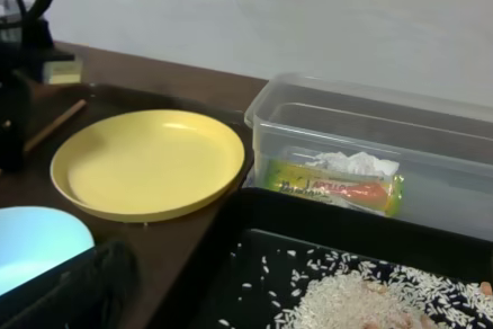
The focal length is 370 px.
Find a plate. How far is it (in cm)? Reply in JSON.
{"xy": [149, 165], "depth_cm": 38.7}
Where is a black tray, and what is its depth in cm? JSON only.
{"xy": [268, 221], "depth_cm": 32.2}
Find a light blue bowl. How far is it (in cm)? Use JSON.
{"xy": [8, 243], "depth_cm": 25.9}
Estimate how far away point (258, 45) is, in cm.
61.2
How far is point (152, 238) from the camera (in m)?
0.307
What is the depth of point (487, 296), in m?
0.289
